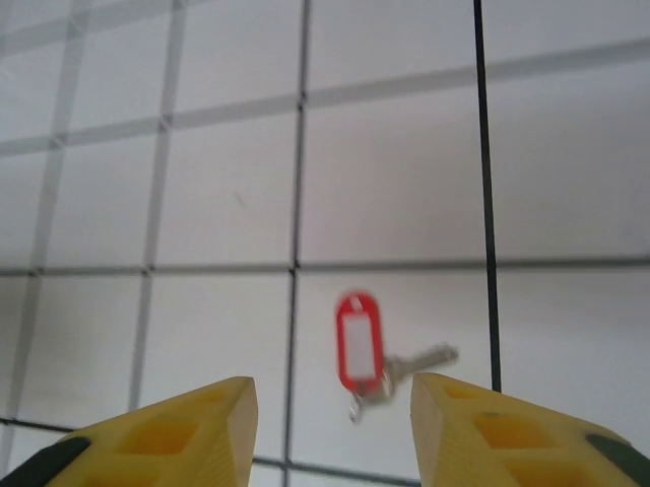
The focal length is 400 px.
| the red key @ (360, 351) depth estimate | 0.199 m |
| the spot at (473, 422) z distance from camera | 0.068 m |
| the spot at (354, 327) camera range | 0.203 m |
| estimated depth of the spot at (540, 310) | 0.178 m |
| the spot at (86, 353) observed depth | 0.254 m |
